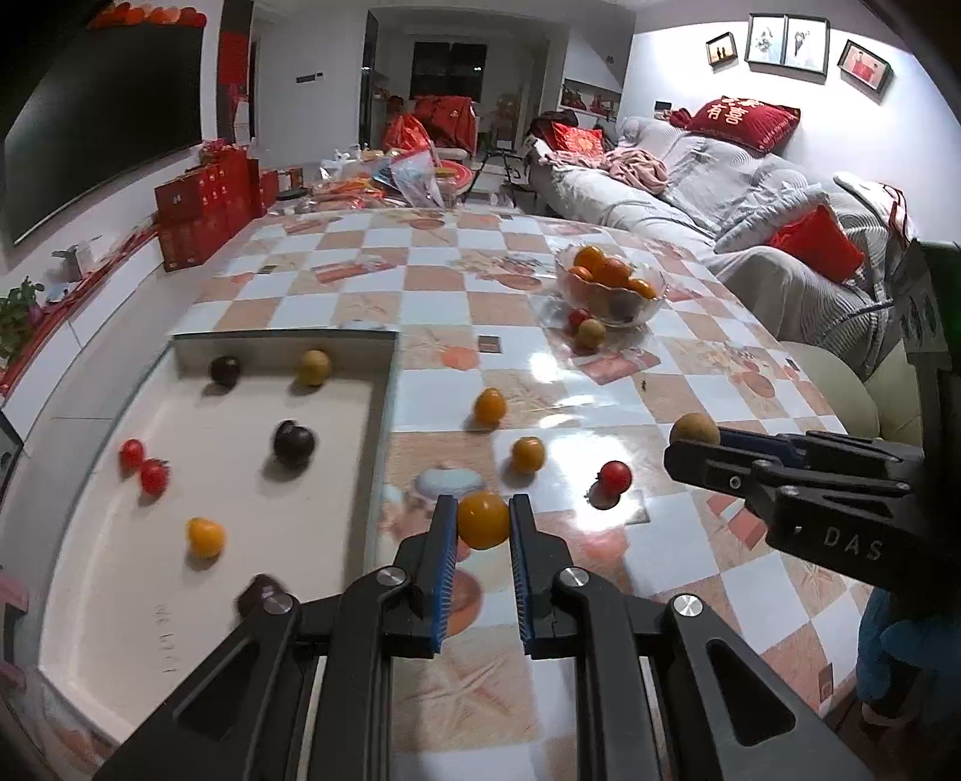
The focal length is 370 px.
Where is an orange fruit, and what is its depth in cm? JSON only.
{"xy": [482, 510], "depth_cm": 11.4}
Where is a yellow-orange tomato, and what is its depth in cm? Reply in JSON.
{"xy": [588, 259], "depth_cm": 36.5}
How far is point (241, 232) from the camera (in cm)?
190.6
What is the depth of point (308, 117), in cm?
293.3
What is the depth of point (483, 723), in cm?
12.1
